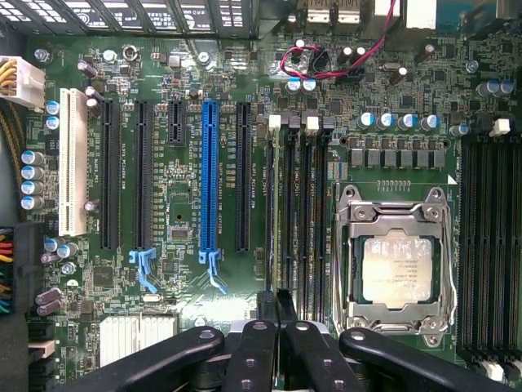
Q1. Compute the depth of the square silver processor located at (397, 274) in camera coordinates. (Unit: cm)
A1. About 19.9 cm.

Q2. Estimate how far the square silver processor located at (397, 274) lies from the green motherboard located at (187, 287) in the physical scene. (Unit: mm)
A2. About 132 mm.

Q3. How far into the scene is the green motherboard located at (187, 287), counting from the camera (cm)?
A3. It's roughly 20.2 cm from the lens.

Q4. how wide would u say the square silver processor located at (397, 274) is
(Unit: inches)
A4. That'd be about 1.8 in.

